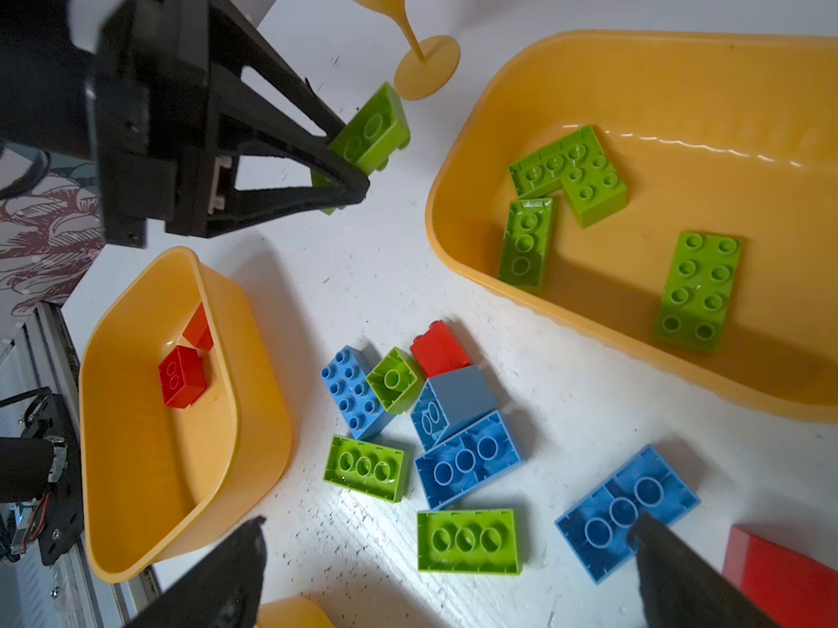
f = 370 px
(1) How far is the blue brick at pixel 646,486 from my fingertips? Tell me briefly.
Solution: Close to 14.2 centimeters.
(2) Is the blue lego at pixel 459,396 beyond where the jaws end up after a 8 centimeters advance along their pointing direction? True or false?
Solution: True
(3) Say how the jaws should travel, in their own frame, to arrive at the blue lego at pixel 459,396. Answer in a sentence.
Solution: Go 0.7 centimeters to the right, 5.5 centimeters down and 12.9 centimeters forward.
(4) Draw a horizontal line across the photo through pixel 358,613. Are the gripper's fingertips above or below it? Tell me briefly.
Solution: The gripper's fingertips appear above pixel 358,613 in the photo.
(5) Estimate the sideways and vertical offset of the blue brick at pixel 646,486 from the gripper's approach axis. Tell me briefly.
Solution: Move 10.1 centimeters to the right and 6.7 centimeters down.
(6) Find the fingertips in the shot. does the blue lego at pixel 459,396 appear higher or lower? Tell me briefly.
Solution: In the shot, the blue lego at pixel 459,396 appears higher than the fingertips.
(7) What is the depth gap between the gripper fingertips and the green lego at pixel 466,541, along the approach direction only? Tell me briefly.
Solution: Estimated 8.6 centimeters.
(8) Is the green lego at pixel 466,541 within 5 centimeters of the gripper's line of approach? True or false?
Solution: False
